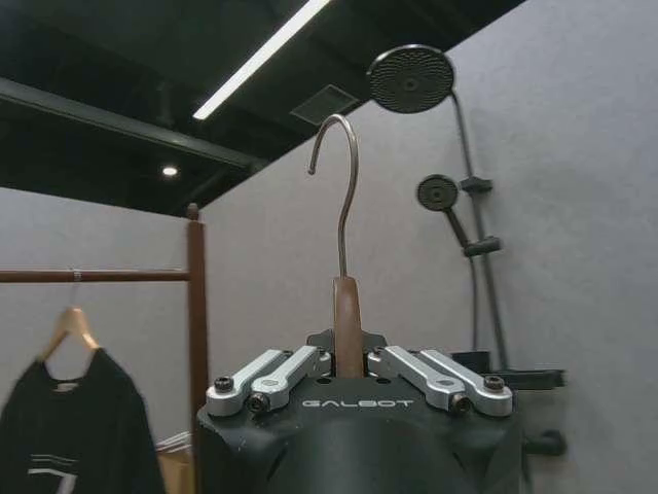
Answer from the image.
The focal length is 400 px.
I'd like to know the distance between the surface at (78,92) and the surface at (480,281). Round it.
494cm
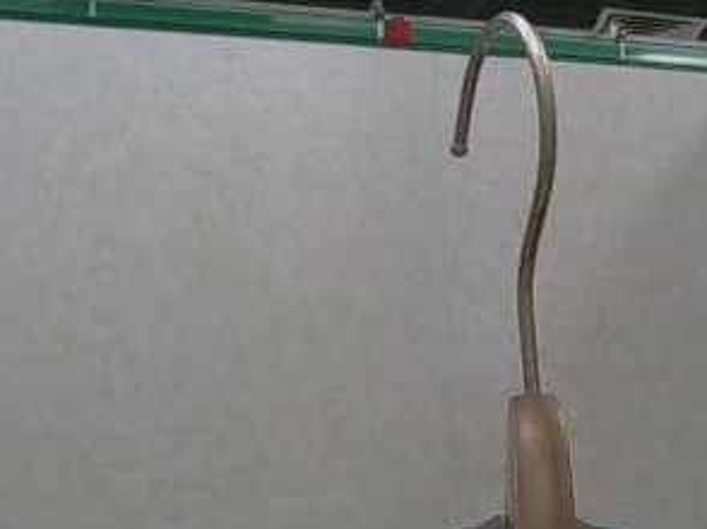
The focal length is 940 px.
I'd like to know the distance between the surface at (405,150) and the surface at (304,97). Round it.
20cm
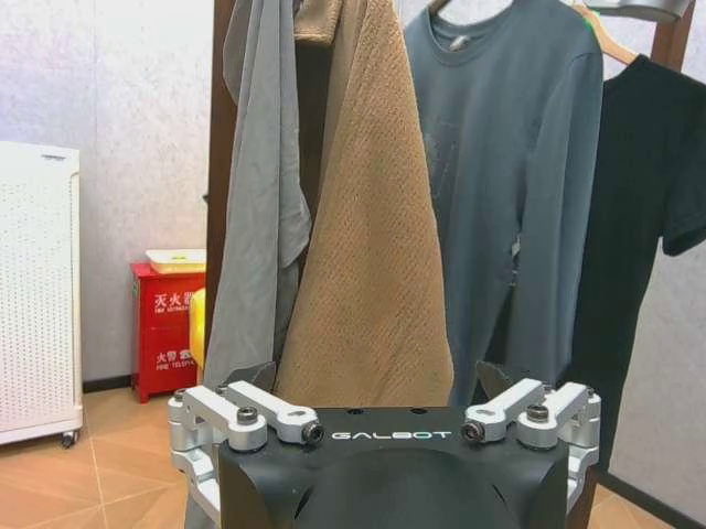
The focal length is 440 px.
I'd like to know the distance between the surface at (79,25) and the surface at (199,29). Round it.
44cm
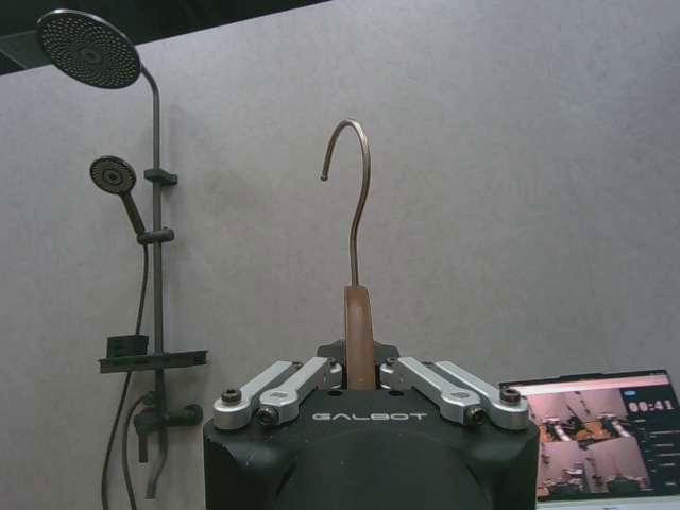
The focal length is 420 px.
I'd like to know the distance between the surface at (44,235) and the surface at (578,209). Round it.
164cm
